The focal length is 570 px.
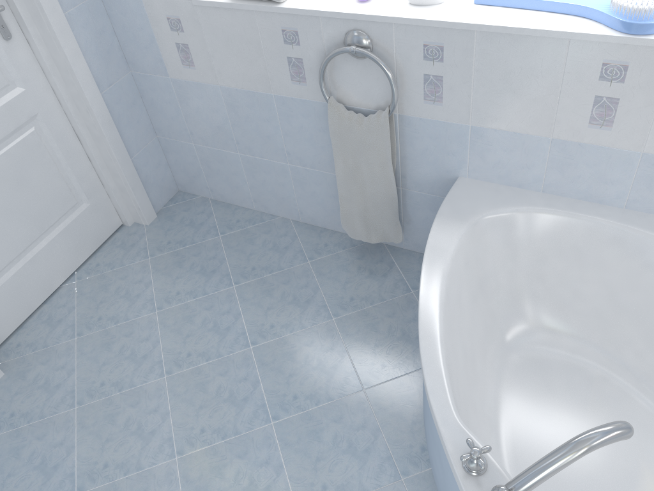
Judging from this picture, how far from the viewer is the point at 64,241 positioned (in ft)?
8.13

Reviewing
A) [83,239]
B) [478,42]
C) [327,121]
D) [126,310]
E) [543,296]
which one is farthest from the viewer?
[83,239]

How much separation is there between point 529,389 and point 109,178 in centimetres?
195

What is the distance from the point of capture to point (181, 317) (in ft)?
7.56

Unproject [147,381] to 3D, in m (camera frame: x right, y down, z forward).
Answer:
(-0.67, 0.51, 2.11)

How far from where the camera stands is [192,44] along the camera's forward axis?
2161 millimetres

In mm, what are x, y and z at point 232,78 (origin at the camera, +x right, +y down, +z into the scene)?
(-366, -645, 2189)

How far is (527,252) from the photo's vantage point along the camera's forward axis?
1911mm

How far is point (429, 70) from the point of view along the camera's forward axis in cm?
178

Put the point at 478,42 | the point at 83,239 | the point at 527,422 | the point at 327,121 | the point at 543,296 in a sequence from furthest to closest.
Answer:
1. the point at 83,239
2. the point at 327,121
3. the point at 543,296
4. the point at 527,422
5. the point at 478,42

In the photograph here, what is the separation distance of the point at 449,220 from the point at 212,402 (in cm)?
104

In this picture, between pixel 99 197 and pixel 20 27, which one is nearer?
pixel 20 27

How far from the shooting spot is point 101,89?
7.62ft

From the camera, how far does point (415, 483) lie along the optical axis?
1.72 meters

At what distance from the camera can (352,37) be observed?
180cm

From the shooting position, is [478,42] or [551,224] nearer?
[478,42]

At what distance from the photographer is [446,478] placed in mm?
1486

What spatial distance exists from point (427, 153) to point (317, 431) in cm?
103

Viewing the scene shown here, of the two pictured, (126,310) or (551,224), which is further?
(126,310)

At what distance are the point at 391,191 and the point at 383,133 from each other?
0.26 metres

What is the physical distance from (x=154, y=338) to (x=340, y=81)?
4.01ft

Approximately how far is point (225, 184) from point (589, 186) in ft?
5.20

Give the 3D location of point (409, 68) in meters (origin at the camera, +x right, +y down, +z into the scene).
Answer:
(0.26, -0.56, 1.80)
